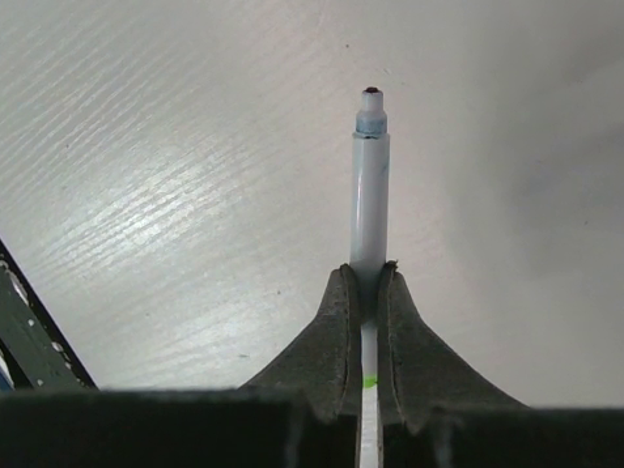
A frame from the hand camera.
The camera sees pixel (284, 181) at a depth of 20 cm.
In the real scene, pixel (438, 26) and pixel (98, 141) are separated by 14 cm, point to point.
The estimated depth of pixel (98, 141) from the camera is 23 cm.
